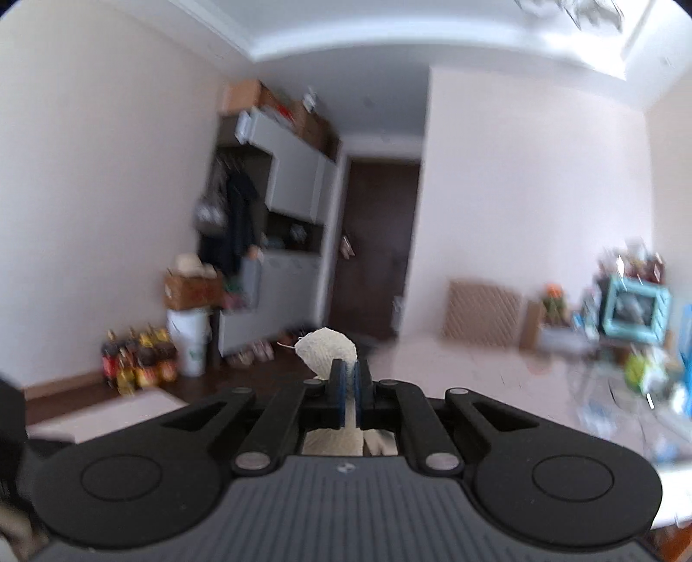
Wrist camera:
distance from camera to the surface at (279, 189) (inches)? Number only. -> 108.2
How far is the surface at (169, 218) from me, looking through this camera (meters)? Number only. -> 2.027
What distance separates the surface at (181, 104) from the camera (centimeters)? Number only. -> 182.8
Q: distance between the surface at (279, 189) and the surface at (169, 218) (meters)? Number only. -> 1.061
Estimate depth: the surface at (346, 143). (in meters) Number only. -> 3.793
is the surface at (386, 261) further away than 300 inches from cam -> Nope.
